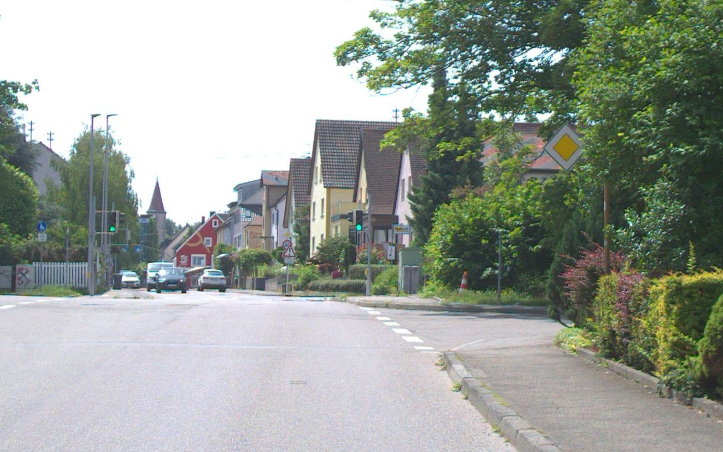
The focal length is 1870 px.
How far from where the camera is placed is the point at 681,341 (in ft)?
50.5

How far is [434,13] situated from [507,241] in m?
7.39

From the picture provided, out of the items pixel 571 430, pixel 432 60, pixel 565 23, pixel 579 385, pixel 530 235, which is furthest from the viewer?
pixel 530 235

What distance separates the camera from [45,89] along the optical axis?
66.2 meters

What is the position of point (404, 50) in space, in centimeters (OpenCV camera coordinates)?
(101, -408, 4392)

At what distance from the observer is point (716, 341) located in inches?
589

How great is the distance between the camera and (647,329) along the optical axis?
17.8m

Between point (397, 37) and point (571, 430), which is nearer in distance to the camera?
point (571, 430)

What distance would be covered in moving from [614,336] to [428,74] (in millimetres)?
23999

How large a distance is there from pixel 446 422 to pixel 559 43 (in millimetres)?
33338

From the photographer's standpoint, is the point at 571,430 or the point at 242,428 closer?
the point at 571,430

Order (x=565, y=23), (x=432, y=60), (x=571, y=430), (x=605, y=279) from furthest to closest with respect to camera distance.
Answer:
(x=432, y=60) > (x=565, y=23) > (x=605, y=279) > (x=571, y=430)

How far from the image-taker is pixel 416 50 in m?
43.4

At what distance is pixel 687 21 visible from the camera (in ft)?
55.5

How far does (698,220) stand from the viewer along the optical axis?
1678 cm

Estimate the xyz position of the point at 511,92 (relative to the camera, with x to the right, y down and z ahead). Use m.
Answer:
(3.70, -3.28, 46.37)

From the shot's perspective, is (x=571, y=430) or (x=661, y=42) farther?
(x=661, y=42)

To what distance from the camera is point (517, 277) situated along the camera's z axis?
51463mm

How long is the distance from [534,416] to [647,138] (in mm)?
4554

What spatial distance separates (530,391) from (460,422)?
4.88 feet

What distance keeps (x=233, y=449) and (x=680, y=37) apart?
7.06 m

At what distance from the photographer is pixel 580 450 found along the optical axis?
12.0 metres

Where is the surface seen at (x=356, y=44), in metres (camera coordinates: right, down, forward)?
(-0.11, -4.26, 44.24)
